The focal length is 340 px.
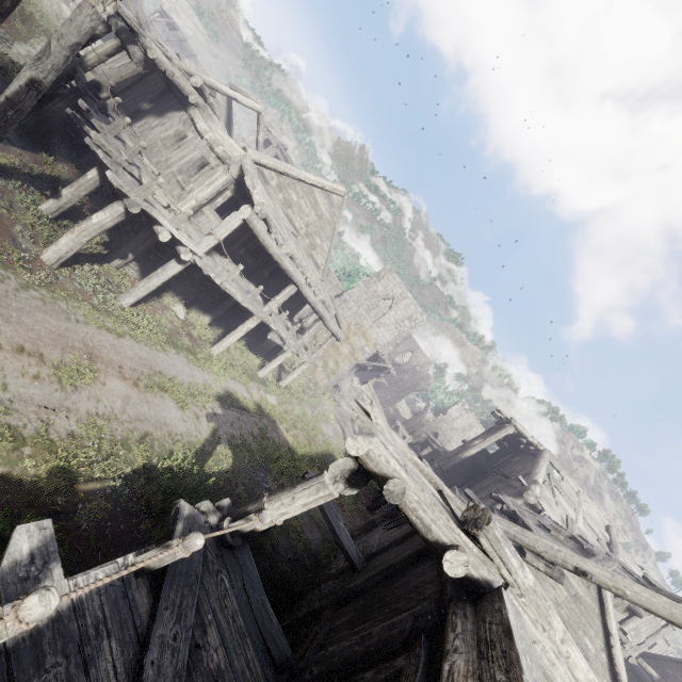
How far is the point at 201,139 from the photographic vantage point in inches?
514

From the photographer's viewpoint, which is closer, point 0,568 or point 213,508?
point 0,568

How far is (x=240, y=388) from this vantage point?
1479 cm

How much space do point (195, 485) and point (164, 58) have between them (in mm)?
14841

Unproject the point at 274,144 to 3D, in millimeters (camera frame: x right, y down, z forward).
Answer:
(-6543, -19315, 33500)

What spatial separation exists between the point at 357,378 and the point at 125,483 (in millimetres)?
42312

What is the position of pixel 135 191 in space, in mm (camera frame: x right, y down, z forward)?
(-5259, -3838, 8742)

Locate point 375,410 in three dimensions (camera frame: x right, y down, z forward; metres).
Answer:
(0.63, 1.27, 6.19)

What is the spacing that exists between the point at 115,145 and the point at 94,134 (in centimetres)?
114

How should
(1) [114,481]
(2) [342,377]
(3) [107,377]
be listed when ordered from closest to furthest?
(1) [114,481]
(3) [107,377]
(2) [342,377]

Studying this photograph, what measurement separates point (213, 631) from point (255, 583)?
1.11 m

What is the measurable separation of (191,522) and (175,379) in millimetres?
6604

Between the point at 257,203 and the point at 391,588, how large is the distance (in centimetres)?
1069

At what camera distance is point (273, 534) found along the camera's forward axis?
10.4 metres

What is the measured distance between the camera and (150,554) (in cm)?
367

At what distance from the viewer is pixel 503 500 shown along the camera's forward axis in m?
11.5

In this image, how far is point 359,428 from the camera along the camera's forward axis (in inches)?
1314

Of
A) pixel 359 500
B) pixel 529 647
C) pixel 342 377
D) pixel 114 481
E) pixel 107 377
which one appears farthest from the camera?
pixel 342 377

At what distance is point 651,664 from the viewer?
23688mm

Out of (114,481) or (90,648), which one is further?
(114,481)

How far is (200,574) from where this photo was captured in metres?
4.25

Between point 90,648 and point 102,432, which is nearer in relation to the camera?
point 90,648

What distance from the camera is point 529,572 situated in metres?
4.81
